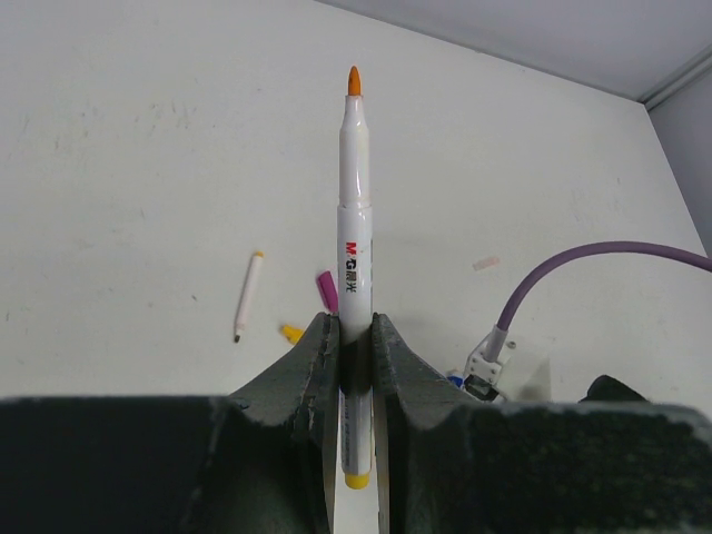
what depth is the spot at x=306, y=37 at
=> It's 55.0 centimetres away.
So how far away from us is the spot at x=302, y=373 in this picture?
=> Somewhere near 9.2 centimetres.
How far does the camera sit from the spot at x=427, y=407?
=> I'd estimate 7.3 centimetres.
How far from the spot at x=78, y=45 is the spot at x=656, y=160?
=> Straight line: 88.9 centimetres.
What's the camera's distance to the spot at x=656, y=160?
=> I'd estimate 77.7 centimetres.
